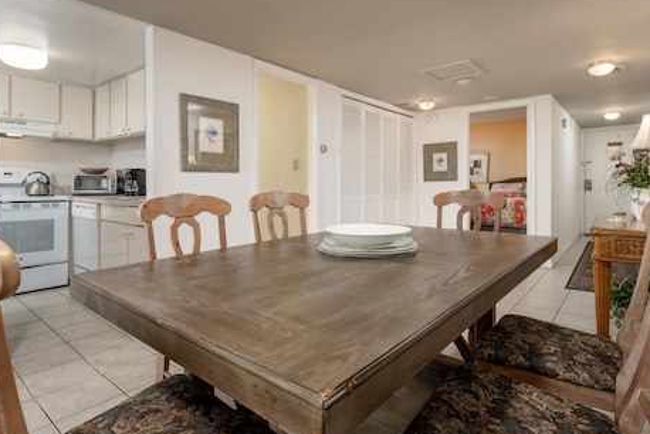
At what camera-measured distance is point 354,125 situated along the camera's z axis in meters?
4.69

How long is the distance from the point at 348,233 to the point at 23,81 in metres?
4.21

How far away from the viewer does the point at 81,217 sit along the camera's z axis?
386 cm

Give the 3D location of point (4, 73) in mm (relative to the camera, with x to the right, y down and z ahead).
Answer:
(-3219, -1458, 3641)

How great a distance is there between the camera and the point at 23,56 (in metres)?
2.68

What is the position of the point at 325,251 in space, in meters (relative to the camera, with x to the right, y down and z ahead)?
(0.00, 0.13, 1.51)

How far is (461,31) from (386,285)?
8.14 feet

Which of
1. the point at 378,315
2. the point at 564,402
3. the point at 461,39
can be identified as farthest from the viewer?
the point at 461,39

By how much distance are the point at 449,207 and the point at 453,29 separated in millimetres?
3307

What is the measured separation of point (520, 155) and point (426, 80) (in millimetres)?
4872

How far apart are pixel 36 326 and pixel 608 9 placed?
15.0 feet

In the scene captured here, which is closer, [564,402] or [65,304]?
[564,402]

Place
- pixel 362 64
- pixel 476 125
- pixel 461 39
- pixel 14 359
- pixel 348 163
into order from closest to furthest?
1. pixel 14 359
2. pixel 461 39
3. pixel 362 64
4. pixel 348 163
5. pixel 476 125

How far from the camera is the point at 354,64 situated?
3531 mm

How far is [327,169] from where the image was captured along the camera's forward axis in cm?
429

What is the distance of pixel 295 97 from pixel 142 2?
91.8 inches

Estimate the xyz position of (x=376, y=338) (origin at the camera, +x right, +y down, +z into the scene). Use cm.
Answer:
(10, 22, 72)

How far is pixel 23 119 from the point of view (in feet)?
12.4

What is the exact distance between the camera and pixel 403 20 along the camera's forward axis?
254cm

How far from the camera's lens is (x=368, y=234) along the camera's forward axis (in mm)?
1442

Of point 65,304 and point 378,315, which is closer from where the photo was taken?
point 378,315

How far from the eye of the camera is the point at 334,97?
4.32 m

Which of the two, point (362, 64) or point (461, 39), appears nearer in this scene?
point (461, 39)
